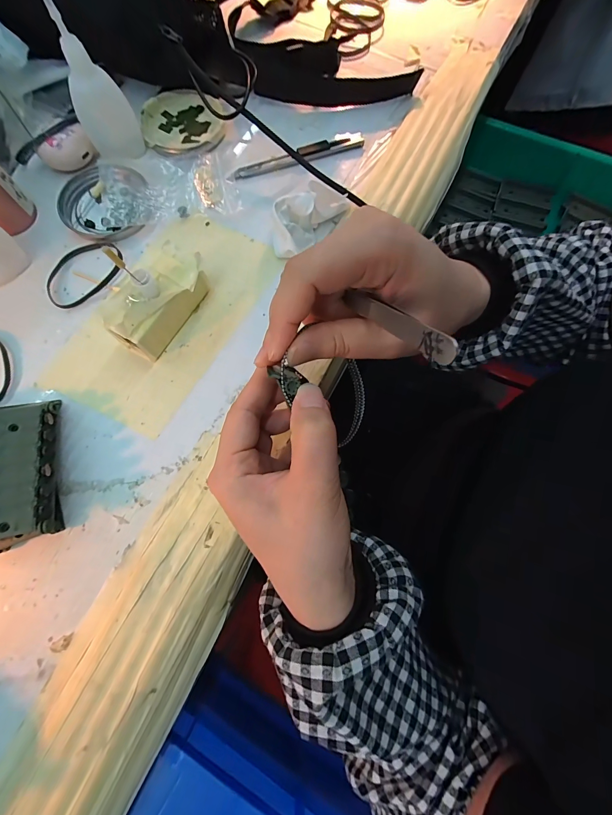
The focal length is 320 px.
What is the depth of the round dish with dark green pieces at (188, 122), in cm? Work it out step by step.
Endpoints: (141, 125), (226, 125)
Physical span ~ 8.5 cm
Span in the image = 226 - 141 = 85 px
Depth = focal length * physical span / span in the image = 320 * 8.5 / 85 = 32.0 cm
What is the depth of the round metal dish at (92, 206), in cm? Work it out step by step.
Endpoints: (72, 175), (124, 239)
Physical span ~ 7.4 cm
Span in the image = sqrt((124 - 72)**2 + (239 - 175)**2) = 82 px
Depth = focal length * physical span / span in the image = 320 * 7.4 / 82 = 28.9 cm
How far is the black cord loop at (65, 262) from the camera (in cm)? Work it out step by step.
Endpoints: (48, 297), (118, 248)
Physical span ~ 7.3 cm
Span in the image = sqrt((118 - 48)**2 + (297 - 248)**2) = 85 px
Depth = focal length * physical span / span in the image = 320 * 7.3 / 85 = 27.5 cm
